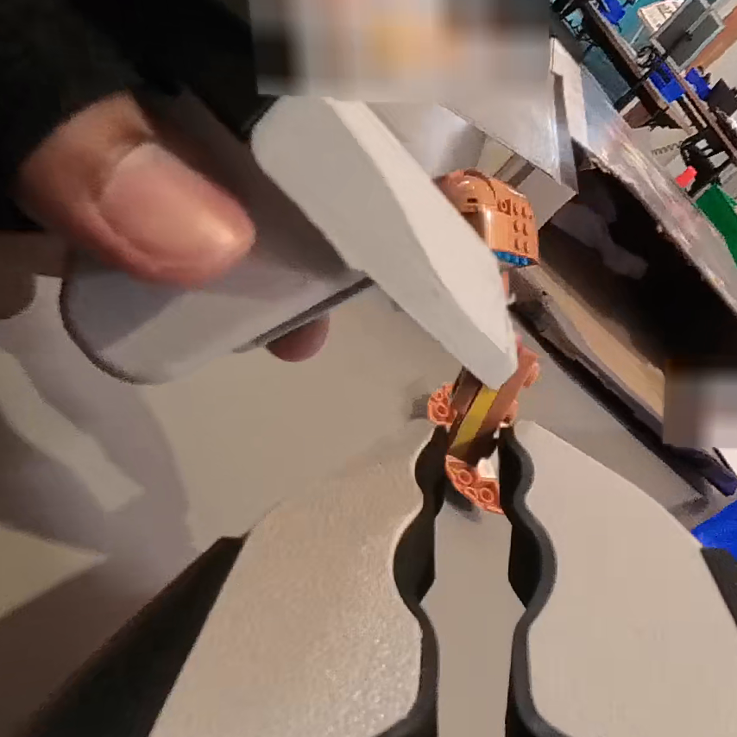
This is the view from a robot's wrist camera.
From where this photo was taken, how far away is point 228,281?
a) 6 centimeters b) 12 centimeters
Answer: b
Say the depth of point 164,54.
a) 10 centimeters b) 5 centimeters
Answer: a
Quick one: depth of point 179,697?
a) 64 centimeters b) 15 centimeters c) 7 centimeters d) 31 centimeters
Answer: c
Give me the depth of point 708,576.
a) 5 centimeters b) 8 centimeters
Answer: b
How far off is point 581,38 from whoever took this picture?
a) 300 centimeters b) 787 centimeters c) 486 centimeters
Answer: c
